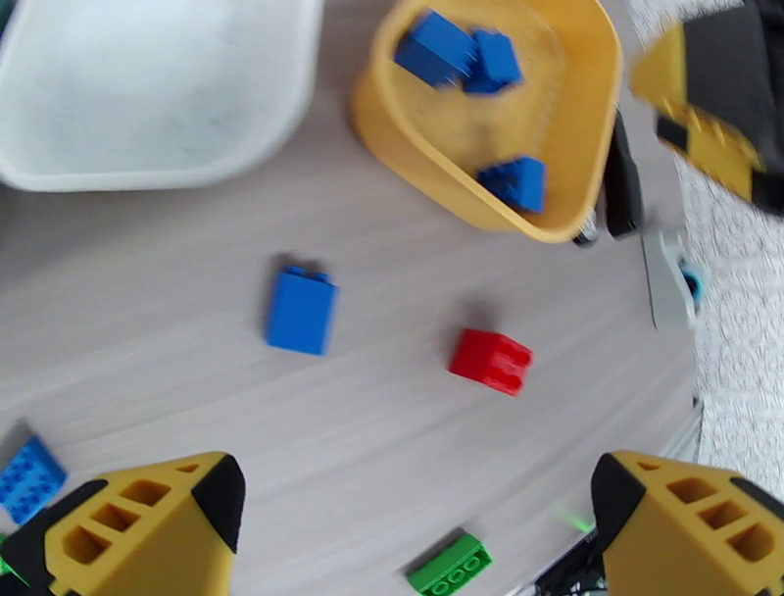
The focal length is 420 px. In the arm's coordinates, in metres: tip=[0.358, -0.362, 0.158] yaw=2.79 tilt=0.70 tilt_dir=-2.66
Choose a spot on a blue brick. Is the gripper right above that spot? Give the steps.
Blue brick: at (303, 299)
Spot straight below the gripper: (276, 384)
Gap right in the image ≈ 0.010 m
Gap up in the image ≈ 0.047 m
Image right, in the arm's axes = (cos(yaw), sin(yaw)) = (cos(2.79), sin(2.79)) = (-0.939, 0.344)
Image up, in the arm's axes = (-sin(yaw), cos(yaw)) = (-0.344, -0.939)
Move = gap right × image right + gap up × image up = 0.010 × (-0.939, 0.344) + 0.047 × (-0.344, -0.939) = (-0.026, -0.041) m
Goal = tip + move = (0.358, -0.362) + (-0.026, -0.041) = (0.332, -0.403) m
Length of the move = √((-0.026)² + (-0.041)²) = 0.049 m
Lined up (within 0.02 m)? 0.049 ≥ 0.02, so no
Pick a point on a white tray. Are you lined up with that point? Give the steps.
White tray: at (126, 94)
Spot straight below the gripper: (276, 384)
Gap right in the image ≈ -0.098 m
Gap up in the image ≈ 0.157 m
Image right, in the arm's axes = (cos(yaw), sin(yaw)) = (cos(2.79), sin(2.79)) = (-0.939, 0.344)
Image up, in the arm's axes = (-sin(yaw), cos(yaw)) = (-0.344, -0.939)
Move = gap right × image right + gap up × image up = -0.098 × (-0.939, 0.344) + 0.157 × (-0.344, -0.939) = (0.038, -0.181) m
Goal = tip + move = (0.358, -0.362) + (0.038, -0.181) = (0.396, -0.543) m
Length of the move = √(0.038² + (-0.181)²) = 0.185 m
Lined up (within 0.02 m)? 0.185 ≥ 0.02, so no
